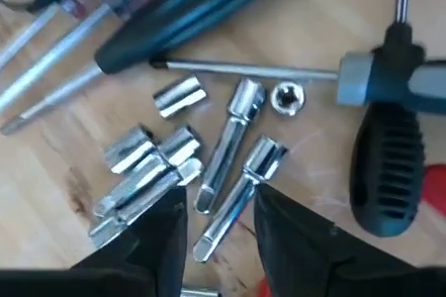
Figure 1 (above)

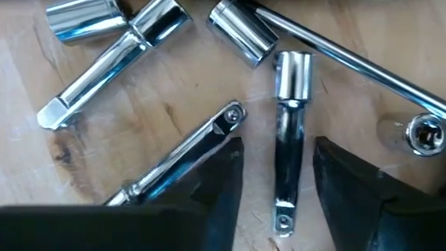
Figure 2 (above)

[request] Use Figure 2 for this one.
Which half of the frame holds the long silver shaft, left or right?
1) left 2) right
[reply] 2
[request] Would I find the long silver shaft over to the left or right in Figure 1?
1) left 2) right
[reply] 1
